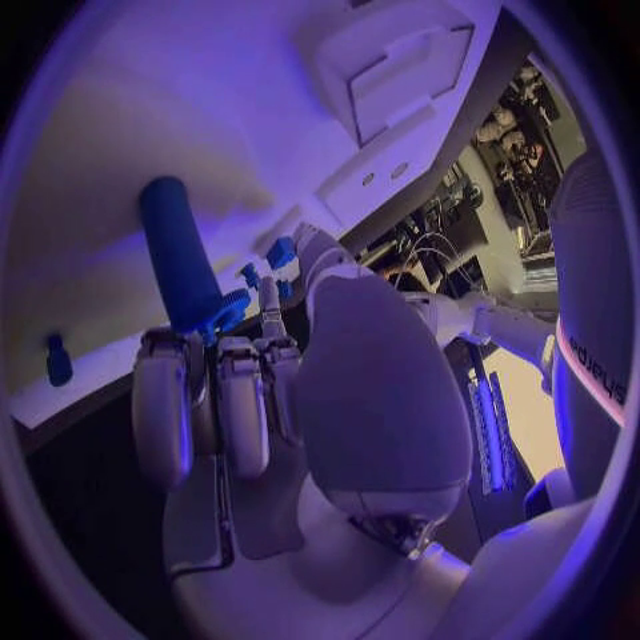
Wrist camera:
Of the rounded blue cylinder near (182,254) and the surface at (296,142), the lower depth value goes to the rounded blue cylinder near (182,254).
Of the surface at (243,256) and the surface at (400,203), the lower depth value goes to the surface at (243,256).
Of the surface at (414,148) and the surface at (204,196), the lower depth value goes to the surface at (204,196).
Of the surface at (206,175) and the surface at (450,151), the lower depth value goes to the surface at (206,175).
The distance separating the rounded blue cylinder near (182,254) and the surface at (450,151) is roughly 366mm.
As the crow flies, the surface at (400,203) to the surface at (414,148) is 223mm.
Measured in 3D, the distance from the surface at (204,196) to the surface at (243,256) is 74mm.
